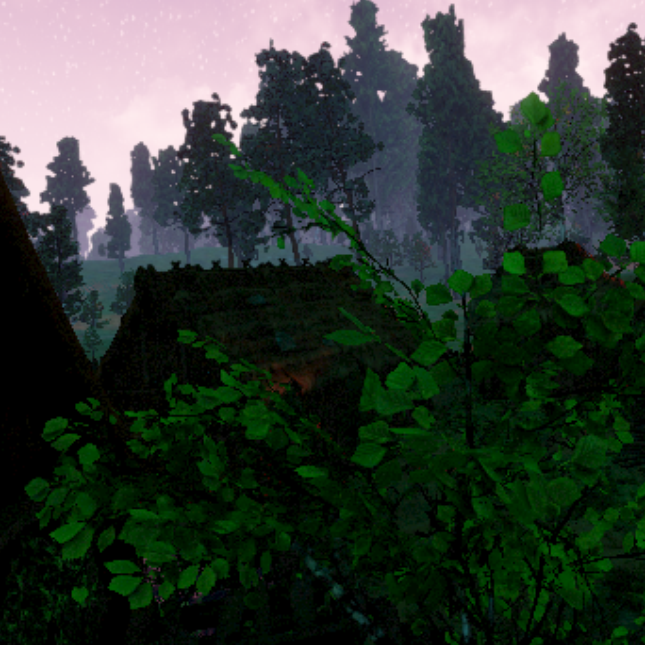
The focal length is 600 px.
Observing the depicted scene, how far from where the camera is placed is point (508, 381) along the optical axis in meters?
2.38

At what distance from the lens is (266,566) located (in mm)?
1954

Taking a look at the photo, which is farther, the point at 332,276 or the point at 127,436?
the point at 332,276

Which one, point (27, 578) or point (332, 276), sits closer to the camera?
point (27, 578)

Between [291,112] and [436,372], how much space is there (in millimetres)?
78793

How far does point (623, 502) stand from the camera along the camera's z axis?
13.2 metres

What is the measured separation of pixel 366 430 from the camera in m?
1.70

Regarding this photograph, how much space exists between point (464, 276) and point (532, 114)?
2.44 feet

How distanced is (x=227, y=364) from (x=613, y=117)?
4924 cm

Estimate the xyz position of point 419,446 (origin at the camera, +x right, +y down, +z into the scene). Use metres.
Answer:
(0.24, 0.29, 1.48)

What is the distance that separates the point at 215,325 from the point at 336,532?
66.0ft

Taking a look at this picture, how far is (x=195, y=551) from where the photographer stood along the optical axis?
191 centimetres

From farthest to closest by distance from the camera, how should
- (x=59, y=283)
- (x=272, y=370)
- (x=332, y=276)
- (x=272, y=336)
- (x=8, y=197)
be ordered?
1. (x=59, y=283)
2. (x=332, y=276)
3. (x=272, y=336)
4. (x=272, y=370)
5. (x=8, y=197)

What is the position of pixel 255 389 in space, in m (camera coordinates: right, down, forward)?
(-0.32, 0.32, 3.20)

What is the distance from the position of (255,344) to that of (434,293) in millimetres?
19866

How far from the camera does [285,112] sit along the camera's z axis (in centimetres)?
7753

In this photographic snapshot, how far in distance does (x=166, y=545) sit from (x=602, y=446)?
1.25 meters

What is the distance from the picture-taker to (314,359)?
23.3 meters

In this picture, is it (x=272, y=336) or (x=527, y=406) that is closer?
(x=527, y=406)

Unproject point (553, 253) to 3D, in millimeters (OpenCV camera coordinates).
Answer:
(814, -244, 2020)

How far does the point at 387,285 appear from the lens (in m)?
2.46

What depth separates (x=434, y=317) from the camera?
6917 centimetres

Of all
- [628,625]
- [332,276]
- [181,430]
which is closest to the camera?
[181,430]
